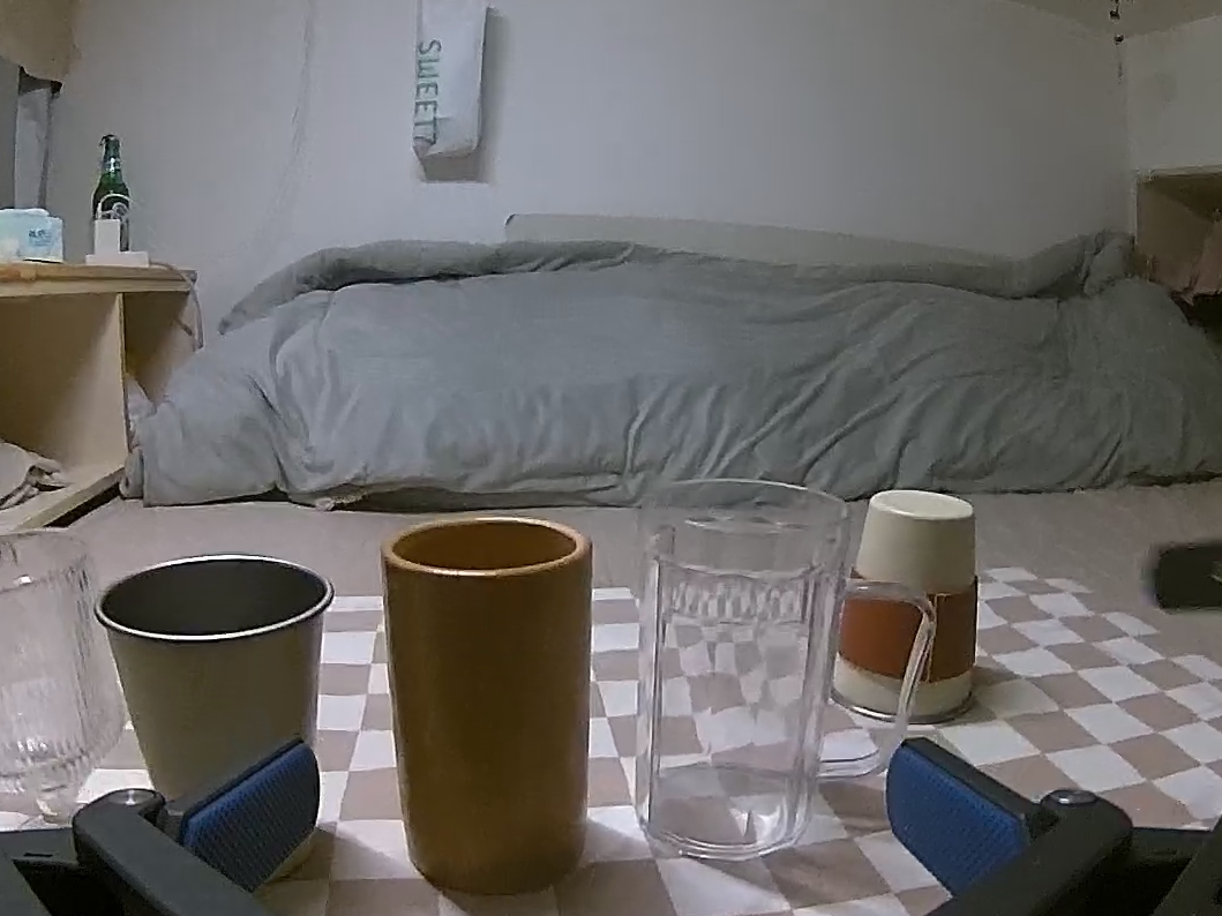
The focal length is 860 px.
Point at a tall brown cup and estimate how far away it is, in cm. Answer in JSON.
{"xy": [486, 599], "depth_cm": 25.6}
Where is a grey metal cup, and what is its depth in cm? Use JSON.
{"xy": [216, 640], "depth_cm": 23.8}
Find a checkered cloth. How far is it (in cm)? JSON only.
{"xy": [1088, 698], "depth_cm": 42.0}
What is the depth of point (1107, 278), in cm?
152.8
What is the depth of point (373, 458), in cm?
106.9
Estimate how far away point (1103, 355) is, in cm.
138.1
